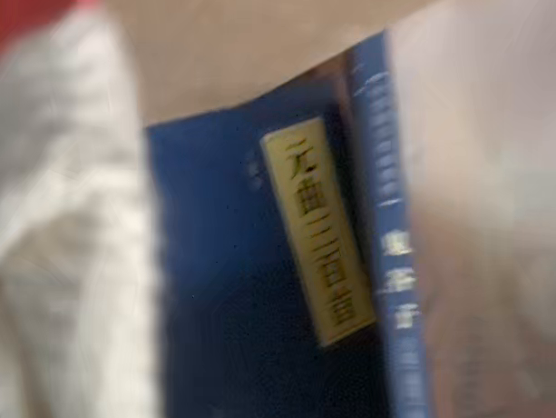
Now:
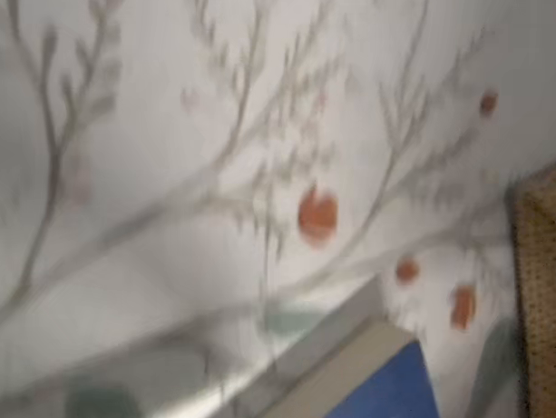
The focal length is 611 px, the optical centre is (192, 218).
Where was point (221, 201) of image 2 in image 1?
out of view
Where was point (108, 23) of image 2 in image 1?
out of view
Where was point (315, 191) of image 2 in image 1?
out of view
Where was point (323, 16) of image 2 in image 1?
out of view
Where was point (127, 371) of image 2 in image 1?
out of view
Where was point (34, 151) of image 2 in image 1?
out of view
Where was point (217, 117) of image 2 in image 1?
out of view
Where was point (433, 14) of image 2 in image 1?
out of view
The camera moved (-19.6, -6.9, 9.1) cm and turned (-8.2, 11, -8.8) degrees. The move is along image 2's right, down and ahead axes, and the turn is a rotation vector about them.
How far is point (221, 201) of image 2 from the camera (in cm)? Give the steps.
Match in image 1: out of view, so can't triangulate
Estimated depth ~ 11.1 cm
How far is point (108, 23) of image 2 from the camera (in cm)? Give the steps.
Match in image 1: out of view, so can't triangulate
Estimated depth ~ 9.5 cm
